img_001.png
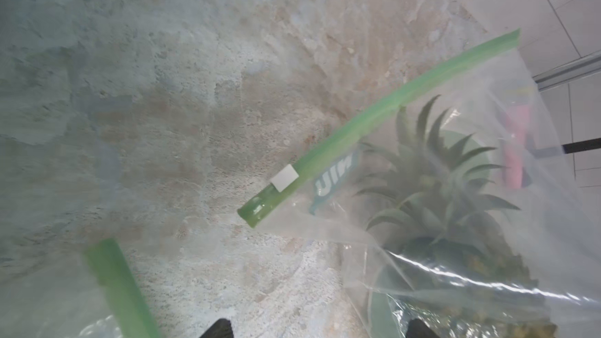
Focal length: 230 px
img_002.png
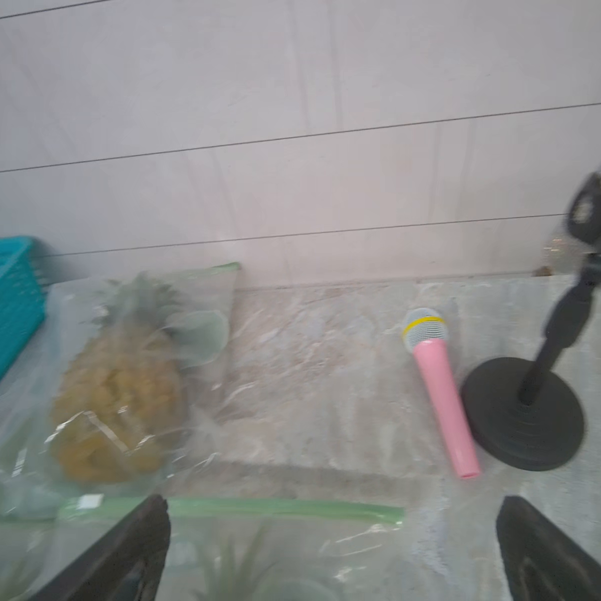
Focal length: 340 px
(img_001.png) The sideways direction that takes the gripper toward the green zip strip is left.
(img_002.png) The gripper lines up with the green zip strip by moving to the right.
